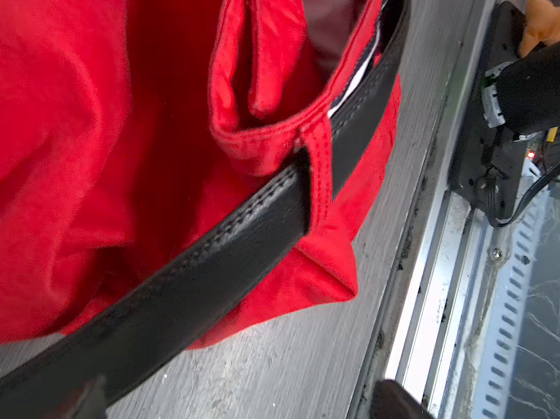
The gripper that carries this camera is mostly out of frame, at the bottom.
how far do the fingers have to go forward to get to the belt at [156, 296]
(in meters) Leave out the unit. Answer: 0.019
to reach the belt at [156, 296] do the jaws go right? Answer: No.
